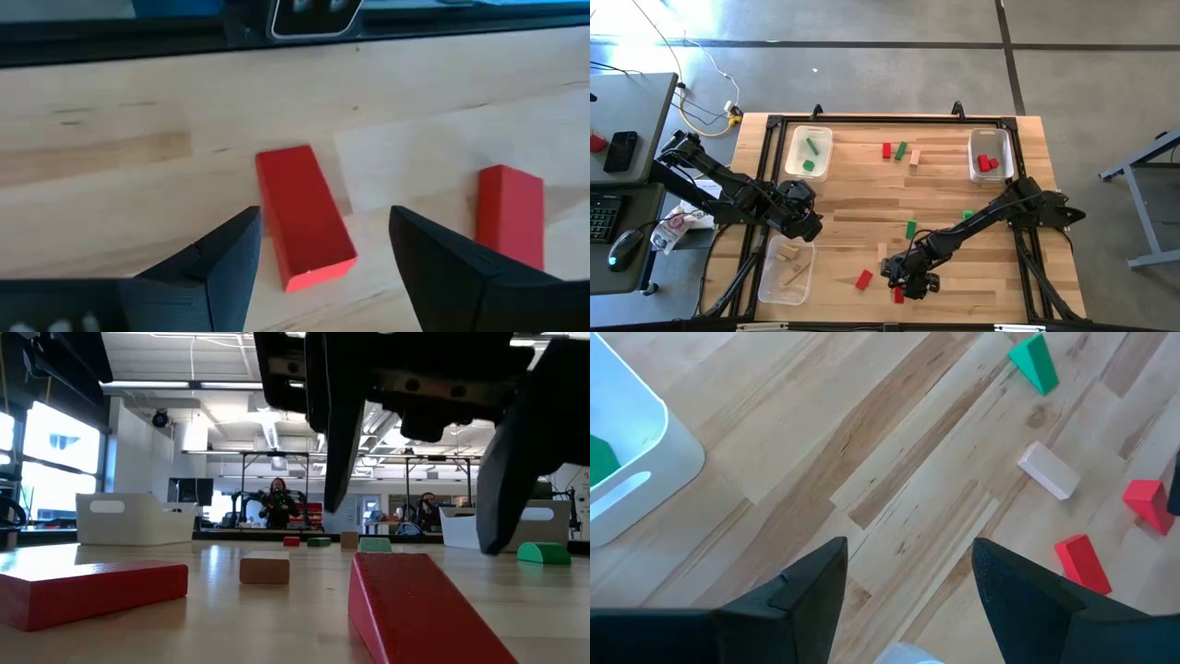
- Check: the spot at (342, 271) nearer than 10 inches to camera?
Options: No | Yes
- Yes
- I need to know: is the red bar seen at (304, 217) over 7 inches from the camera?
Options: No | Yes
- No
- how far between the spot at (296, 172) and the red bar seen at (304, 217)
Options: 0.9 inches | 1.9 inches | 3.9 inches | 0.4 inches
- 0.9 inches
